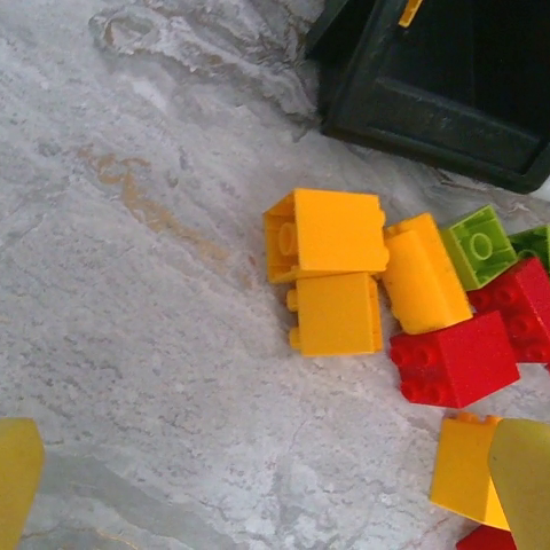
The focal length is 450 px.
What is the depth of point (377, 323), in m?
0.190
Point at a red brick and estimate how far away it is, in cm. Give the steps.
Location: (454, 359)
Endpoints: (400, 378), (512, 351)
Size in pixels = √((512 − 400)² + (378 − 351)²) = 115 px
Actual size ≈ 4.9 cm
Distance = focal length × actual size / size in pixels = 450 × 4.9 / 115 = 19.2 cm
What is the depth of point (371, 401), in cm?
20.2
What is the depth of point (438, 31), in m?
0.255
